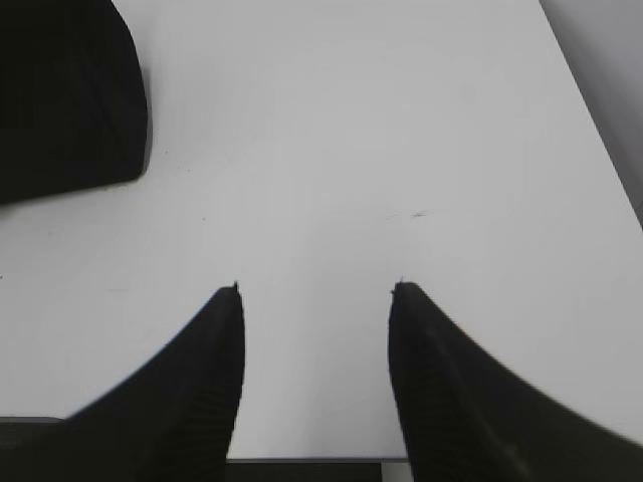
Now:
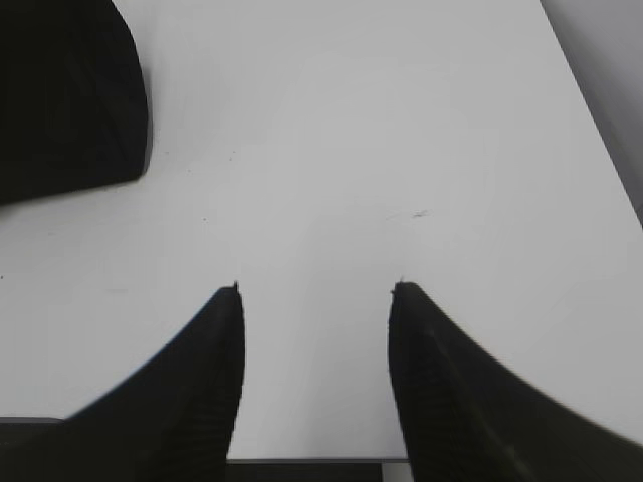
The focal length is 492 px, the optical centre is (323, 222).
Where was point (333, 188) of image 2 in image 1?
[332, 188]
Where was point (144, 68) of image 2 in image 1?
[143, 68]
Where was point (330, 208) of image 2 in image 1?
[329, 208]
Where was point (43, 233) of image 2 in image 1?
[43, 233]
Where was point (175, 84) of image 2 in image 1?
[174, 84]
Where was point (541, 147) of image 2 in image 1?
[540, 146]
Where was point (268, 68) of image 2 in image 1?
[268, 68]
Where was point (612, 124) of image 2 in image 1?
[611, 123]
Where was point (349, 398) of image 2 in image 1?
[349, 397]
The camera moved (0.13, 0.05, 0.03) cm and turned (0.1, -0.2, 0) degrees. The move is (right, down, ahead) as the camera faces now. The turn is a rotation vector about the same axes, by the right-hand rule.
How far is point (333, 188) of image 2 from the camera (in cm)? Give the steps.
Match in image 1: (332, 188)
Lens distortion: small
With the camera's turn undone = (332, 188) rotated by (-0.1, 0.2, 0) degrees = (334, 189)
Disparity in x = 334 - 333 = 1 px, too small to triangulate
Estimated depth ≈ 42.4 cm
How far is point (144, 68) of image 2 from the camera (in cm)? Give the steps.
Match in image 1: (143, 68)
Lens distortion: small
With the camera's turn undone = (143, 68) rotated by (-0.1, 0.2, 0) degrees = (145, 69)
Disparity in x = 145 - 144 = 1 px, too small to triangulate
Estimated depth ≈ 50.5 cm
